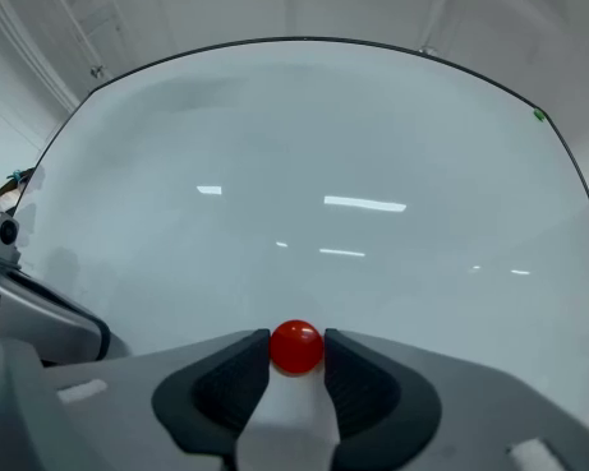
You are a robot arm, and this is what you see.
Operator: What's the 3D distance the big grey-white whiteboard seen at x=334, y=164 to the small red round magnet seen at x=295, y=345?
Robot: about 5.8 in
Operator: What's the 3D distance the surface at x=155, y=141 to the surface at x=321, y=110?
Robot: about 8.2 in
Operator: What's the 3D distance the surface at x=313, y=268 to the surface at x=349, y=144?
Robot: about 5.0 in
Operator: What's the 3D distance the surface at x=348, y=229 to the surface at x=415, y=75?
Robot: about 12.4 in
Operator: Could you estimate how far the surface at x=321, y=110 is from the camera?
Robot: about 7.7 in
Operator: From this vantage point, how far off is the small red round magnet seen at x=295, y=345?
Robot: about 4.1 in
